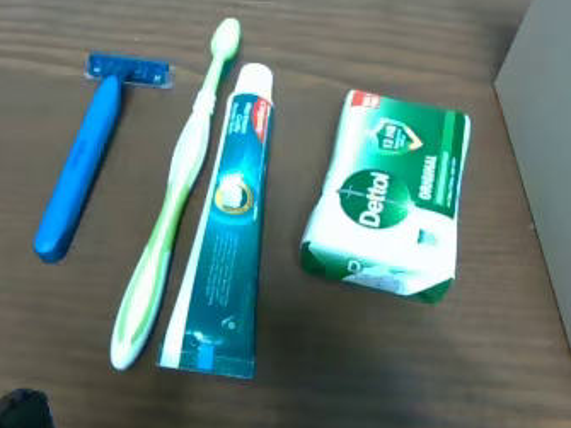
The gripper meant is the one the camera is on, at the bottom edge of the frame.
How far left or right, up or down, and forward or back must the fingertips move to reach the blue razor @ (118, 70) in inches? left by 3.6 inches, up by 0.7 inches, forward by 8.2 inches
I need the distance from the fingertips to the soap @ (379, 241). [inches] roughly 4.5 inches
After going 2 inches forward, am I still short of the green toothbrush @ (140, 302)? Return a boolean. true
Give the lateral move that would center the gripper on the toothpaste tube @ (208, 331). [inches] left by 1.3 inches
What is the remaining forward travel for the fingers to reach the toothpaste tube @ (208, 331) in inches? roughly 3.5 inches
